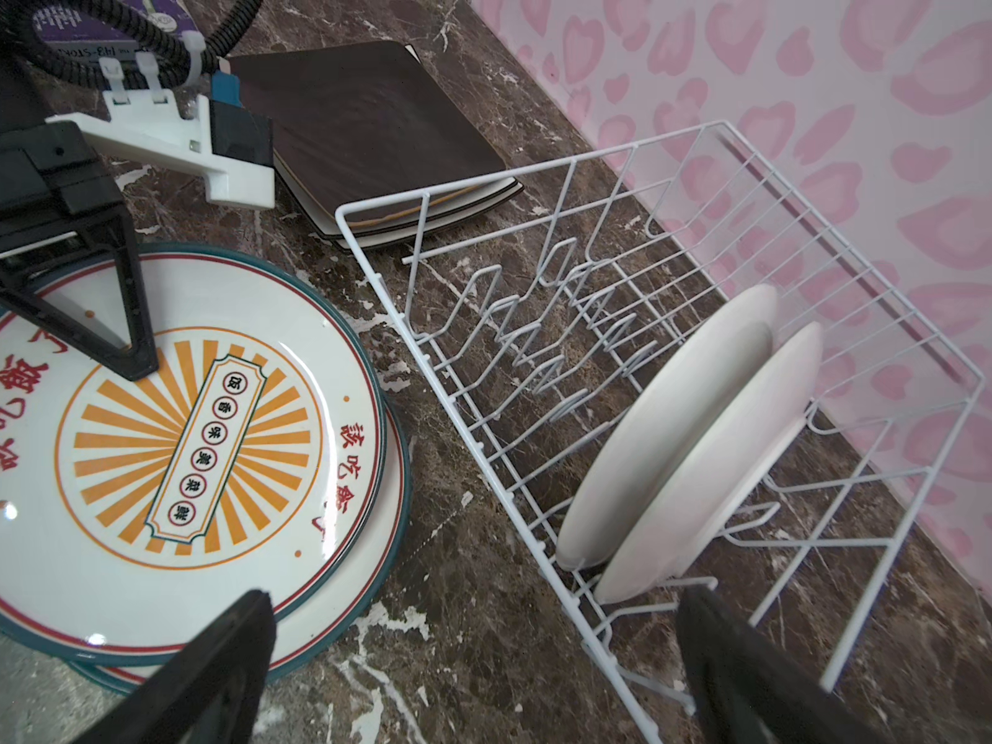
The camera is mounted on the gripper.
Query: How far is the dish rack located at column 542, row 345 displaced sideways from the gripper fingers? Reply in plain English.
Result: Best guess: 2.7 inches to the right.
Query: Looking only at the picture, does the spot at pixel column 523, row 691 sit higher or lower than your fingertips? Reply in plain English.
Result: In the picture, the spot at pixel column 523, row 691 appears lower than the fingertips.
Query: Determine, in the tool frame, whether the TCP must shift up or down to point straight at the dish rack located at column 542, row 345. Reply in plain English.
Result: It's down.
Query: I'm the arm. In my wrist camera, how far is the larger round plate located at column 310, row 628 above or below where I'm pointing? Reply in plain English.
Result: Just 5.1 inches down.
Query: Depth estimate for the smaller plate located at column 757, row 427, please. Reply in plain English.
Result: Maybe 7.2 inches.
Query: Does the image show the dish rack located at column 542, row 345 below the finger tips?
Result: No.
